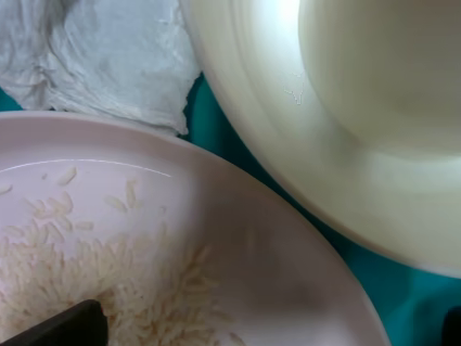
Looking at this frame, should the TCP go left to align with the white napkin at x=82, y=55? Write 1 for yes and 0 for no.
1
If I want the fingers aimed exactly at the plate at x=8, y=155, how do I shift them without going forward?
left by 7.5 cm, up by 3.9 cm
Forward distance along the tool axis, fingertips to the white napkin?
approximately 2.6 cm
How deep is the plate at x=8, y=155 relative to the fingertips, in the gripper's pointing direction?
approximately 2.3 cm
